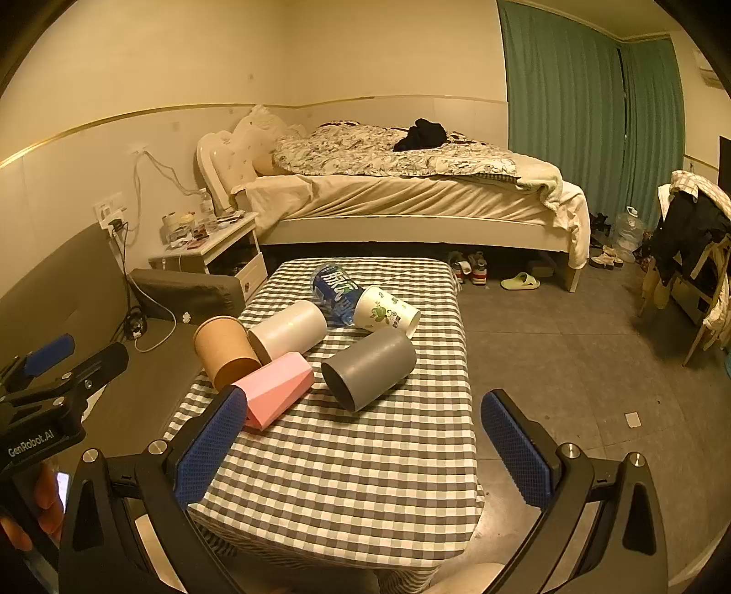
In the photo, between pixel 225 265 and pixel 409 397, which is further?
pixel 225 265

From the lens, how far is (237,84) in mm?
1379

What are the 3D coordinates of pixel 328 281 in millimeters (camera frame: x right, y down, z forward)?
(-60, -42, 457)

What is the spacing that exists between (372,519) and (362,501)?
22 millimetres

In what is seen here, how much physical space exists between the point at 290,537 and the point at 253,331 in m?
0.261

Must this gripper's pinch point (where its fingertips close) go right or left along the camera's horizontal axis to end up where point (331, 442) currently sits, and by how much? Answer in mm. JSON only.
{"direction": "left", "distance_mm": 39}

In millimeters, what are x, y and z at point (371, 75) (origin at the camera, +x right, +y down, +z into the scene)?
(59, -2199, 1999)

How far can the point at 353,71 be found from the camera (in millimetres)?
1995

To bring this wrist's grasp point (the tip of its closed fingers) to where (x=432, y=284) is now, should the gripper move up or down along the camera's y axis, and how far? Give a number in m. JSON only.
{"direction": "up", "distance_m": 0.081}

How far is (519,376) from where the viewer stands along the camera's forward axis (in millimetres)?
937

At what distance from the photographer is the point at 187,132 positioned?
43.15 inches

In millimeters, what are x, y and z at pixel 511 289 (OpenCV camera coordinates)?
(800, -100, 1397)

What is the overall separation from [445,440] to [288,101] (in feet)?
9.666

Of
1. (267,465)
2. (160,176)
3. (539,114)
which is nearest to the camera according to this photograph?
(267,465)

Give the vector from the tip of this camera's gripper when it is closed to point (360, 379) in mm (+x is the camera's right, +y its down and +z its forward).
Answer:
(-6, 40, 167)

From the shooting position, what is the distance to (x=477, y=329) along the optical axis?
3.853ft

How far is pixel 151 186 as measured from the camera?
37.99 inches

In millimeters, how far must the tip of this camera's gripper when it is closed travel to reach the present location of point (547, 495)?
92

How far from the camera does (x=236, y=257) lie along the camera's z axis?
1.371 metres

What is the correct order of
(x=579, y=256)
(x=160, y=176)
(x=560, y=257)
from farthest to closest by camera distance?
(x=560, y=257) > (x=579, y=256) > (x=160, y=176)

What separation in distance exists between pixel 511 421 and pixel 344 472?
9.22 inches

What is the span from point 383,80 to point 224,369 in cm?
281.9

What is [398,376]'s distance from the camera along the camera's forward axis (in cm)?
32.6

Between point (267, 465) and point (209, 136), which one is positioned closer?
point (267, 465)

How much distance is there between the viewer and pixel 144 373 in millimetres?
646

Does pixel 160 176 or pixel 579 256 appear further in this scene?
pixel 579 256

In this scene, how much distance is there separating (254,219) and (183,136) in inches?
26.41
